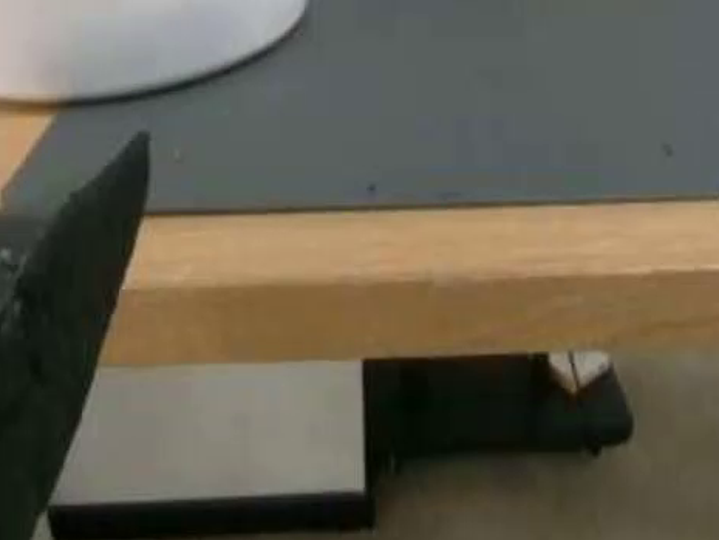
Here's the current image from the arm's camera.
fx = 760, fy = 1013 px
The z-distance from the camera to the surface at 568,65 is 0.340 metres.
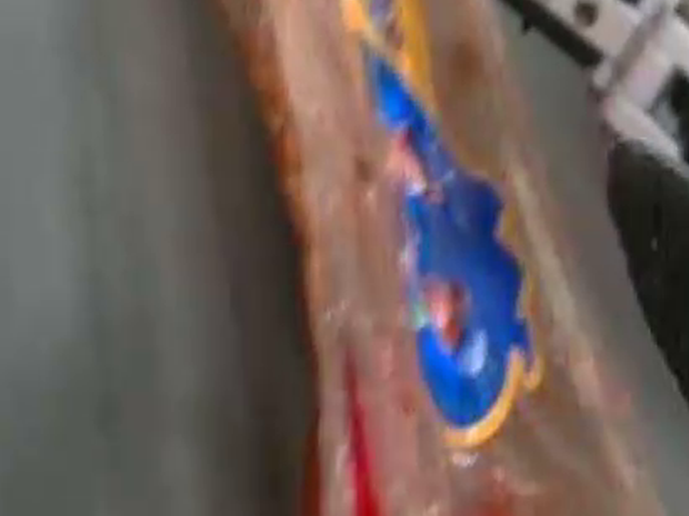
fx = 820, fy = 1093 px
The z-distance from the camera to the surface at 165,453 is 0.150 metres.
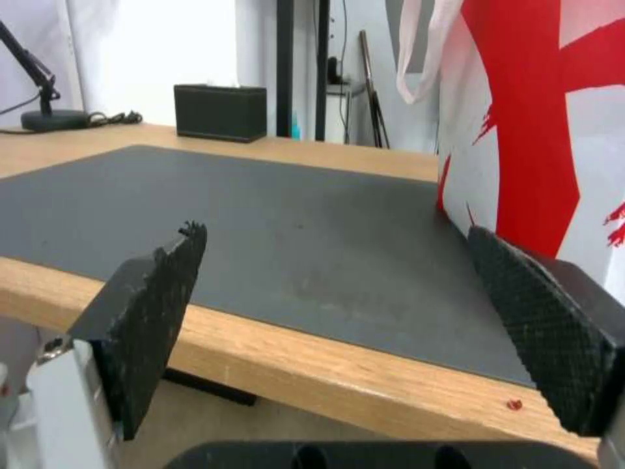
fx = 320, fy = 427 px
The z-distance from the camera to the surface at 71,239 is 0.346 metres.
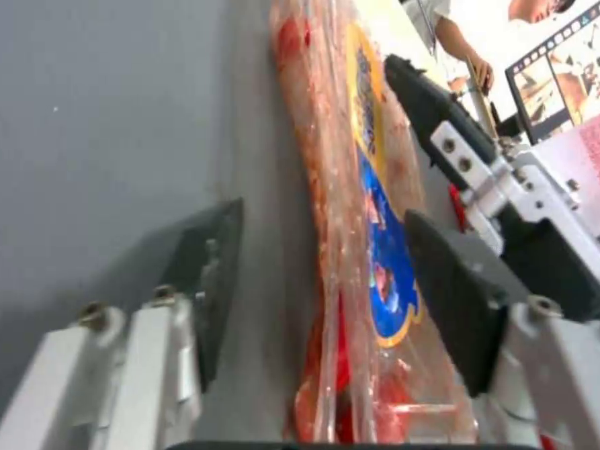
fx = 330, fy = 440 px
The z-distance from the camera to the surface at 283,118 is 0.183 metres.
